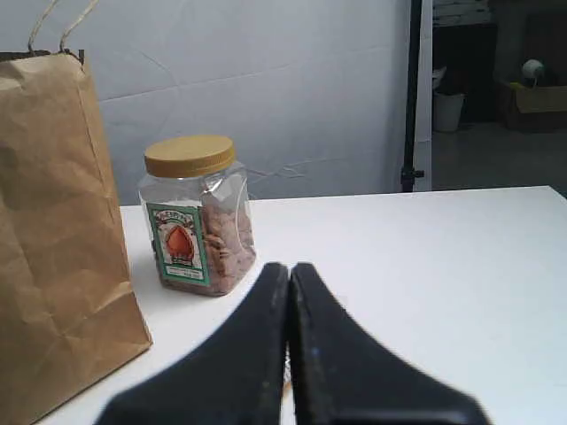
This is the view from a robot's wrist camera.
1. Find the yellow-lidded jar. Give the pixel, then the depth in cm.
<196, 216>, 46.6 centimeters
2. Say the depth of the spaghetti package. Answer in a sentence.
I don't see the spaghetti package anywhere in the frame.
